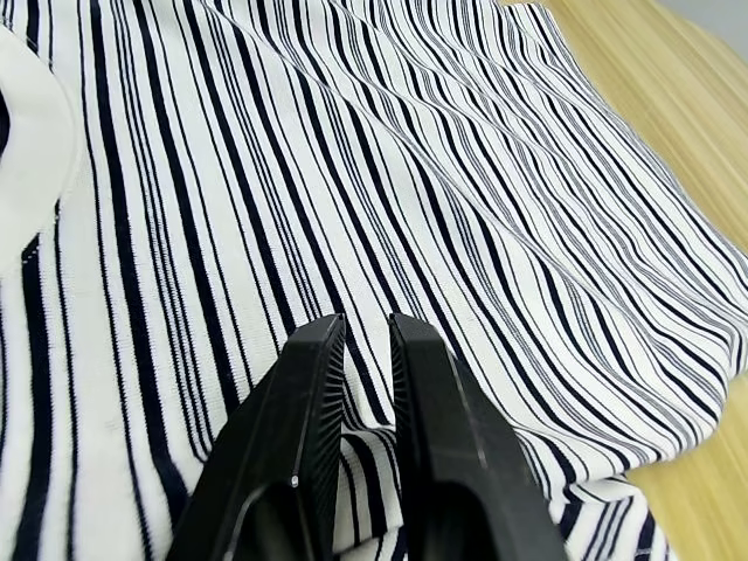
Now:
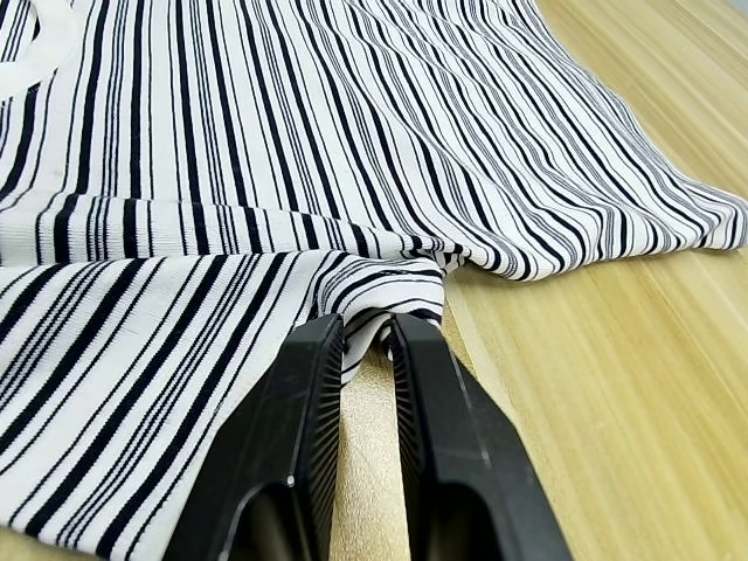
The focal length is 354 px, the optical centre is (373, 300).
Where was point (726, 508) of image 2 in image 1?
out of view
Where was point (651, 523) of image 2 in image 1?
out of view
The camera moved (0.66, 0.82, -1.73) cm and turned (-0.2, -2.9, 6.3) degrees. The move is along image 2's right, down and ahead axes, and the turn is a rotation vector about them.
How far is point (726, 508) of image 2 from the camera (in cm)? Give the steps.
Match in image 1: out of view, so can't triangulate
Depth by eye ≈ 12.6 cm
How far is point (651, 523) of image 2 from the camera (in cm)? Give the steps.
Match in image 1: out of view, so can't triangulate
Depth by eye ≈ 11.7 cm
